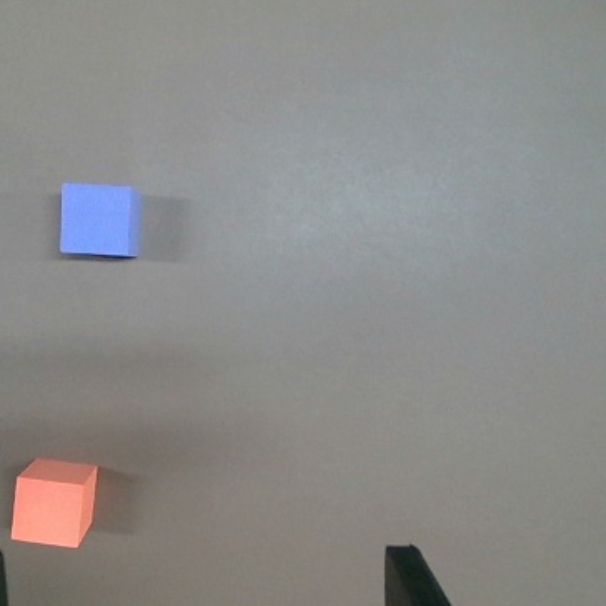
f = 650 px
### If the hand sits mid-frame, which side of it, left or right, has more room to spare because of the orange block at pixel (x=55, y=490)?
right

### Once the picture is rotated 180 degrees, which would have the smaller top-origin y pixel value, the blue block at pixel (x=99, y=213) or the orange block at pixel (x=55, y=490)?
the orange block

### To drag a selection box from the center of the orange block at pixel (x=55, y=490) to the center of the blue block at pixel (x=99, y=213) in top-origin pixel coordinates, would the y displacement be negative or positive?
negative

